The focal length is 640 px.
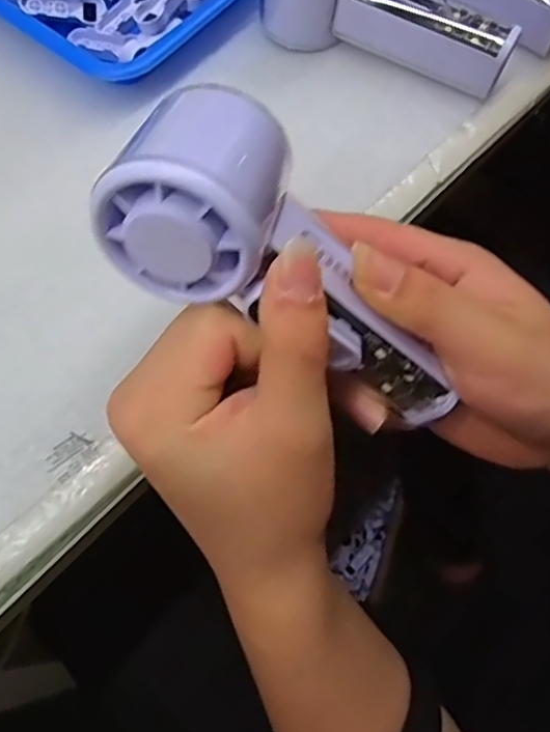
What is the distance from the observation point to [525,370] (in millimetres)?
238

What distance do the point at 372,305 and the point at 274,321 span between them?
0.153 ft

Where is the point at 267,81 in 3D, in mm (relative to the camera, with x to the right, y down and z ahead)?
(-5, -175, 376)

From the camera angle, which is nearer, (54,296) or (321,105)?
(54,296)

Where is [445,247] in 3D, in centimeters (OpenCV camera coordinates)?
(6.8, -4.9, 25.6)

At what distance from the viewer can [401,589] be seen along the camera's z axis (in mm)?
789

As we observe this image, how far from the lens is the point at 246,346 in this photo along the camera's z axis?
0.221 metres

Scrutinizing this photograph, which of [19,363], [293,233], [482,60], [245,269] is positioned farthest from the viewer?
[482,60]

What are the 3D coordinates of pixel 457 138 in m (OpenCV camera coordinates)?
(0.103, -0.130, 0.355)

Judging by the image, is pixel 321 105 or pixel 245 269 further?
pixel 321 105

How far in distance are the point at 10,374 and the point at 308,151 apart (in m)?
0.202

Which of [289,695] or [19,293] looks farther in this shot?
[19,293]

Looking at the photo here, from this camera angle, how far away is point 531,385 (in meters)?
0.240

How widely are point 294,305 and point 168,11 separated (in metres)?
0.257

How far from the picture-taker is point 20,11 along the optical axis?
36.1 cm

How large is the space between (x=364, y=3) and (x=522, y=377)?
236 millimetres

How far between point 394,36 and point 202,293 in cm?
23.2

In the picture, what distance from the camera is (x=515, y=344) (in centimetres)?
23.7

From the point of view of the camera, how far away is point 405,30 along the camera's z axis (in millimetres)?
347

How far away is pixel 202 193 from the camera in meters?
0.186

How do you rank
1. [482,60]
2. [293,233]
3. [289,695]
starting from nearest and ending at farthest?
[293,233] → [289,695] → [482,60]

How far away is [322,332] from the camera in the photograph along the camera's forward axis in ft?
0.684

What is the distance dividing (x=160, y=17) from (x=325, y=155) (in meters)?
0.129
